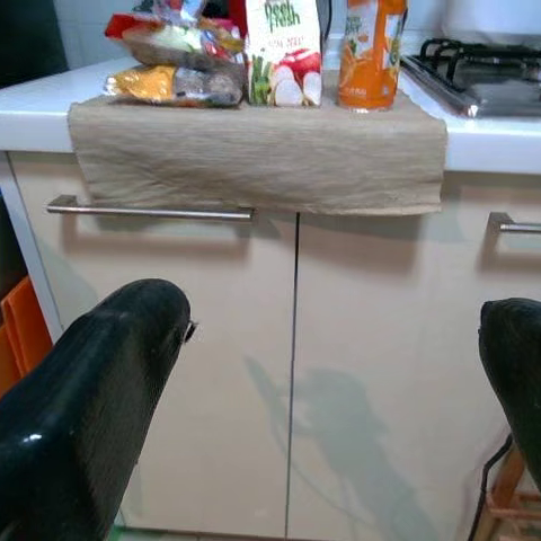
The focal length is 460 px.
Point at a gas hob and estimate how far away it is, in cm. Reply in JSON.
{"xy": [531, 73], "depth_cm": 56.7}
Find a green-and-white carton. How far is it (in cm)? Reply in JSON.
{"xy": [283, 51], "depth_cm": 45.2}
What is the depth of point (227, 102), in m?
0.453
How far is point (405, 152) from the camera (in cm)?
41.0
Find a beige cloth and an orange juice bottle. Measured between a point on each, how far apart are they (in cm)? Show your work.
Beige cloth: pixel (262, 152), depth ~ 42.1 cm
Orange juice bottle: pixel (371, 51), depth ~ 42.3 cm
Offset in the image plane ~ 13.9 cm
Depth offset = 42.3 - 42.1 = 0.2 cm
Straight-line distance = sqrt(offset in the image plane**2 + depth offset**2) = sqrt(13.9**2 + 0.2**2) = 13.9 cm
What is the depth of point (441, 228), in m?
0.467
